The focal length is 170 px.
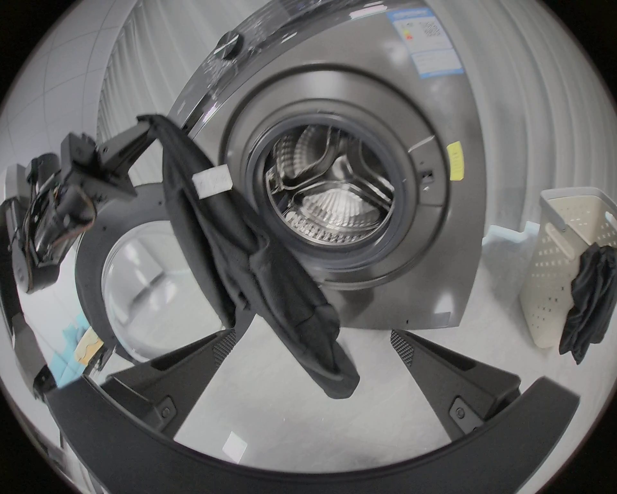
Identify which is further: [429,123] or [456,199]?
[456,199]

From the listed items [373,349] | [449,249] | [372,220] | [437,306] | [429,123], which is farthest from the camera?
[372,220]

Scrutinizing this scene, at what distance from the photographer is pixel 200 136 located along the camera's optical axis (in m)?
0.288

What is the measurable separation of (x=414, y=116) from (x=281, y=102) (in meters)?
0.201

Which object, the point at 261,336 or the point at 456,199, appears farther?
the point at 261,336

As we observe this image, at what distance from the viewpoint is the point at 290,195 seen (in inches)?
25.99

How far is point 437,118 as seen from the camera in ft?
0.504

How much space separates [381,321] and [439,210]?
367 millimetres

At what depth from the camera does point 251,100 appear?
22.2 centimetres

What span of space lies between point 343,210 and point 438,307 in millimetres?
435

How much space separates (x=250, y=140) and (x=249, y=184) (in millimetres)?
92

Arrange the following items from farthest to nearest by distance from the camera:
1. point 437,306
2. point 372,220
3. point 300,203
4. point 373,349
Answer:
point 300,203
point 372,220
point 373,349
point 437,306

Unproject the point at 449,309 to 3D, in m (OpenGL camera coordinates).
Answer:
(0.362, -0.162, -0.335)

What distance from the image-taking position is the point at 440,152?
179 mm

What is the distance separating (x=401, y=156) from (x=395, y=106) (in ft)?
0.242

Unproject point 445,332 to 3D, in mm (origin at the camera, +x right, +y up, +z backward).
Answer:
(419, -265, -389)

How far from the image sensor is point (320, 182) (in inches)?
23.25

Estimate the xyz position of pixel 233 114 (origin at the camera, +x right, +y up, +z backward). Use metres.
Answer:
(-0.140, 0.244, -0.241)

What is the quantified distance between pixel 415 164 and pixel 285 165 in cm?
50.7

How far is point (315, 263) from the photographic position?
413 millimetres

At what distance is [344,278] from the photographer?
406mm

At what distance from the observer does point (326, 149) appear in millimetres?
500
